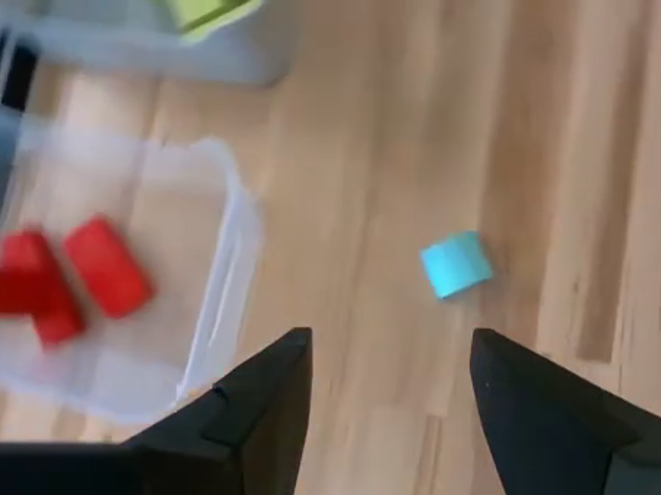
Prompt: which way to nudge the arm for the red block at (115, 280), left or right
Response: left

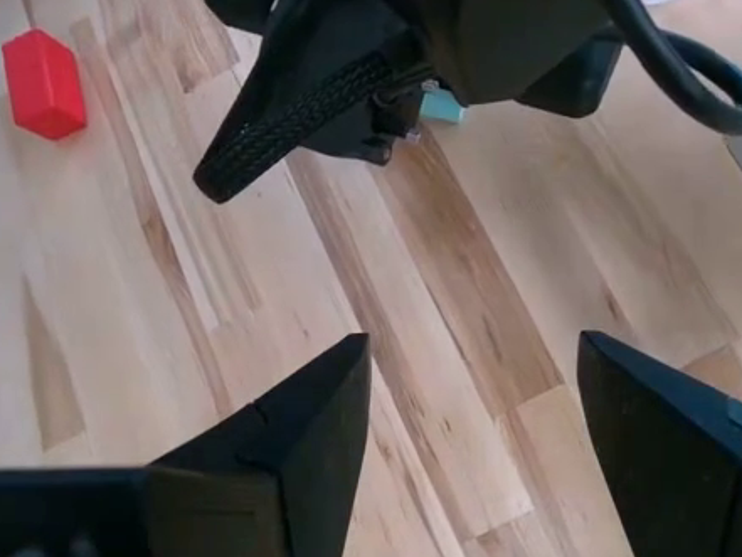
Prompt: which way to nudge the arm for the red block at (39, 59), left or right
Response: left

